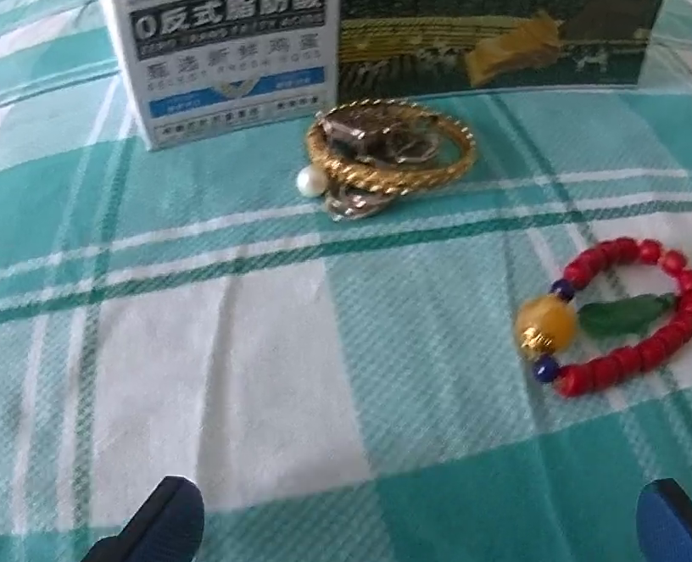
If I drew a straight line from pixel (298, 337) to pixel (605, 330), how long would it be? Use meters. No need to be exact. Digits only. 0.09
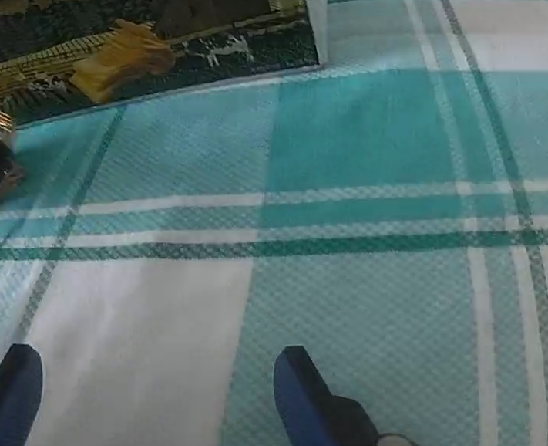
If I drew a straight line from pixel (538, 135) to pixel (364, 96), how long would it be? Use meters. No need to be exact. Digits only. 0.08
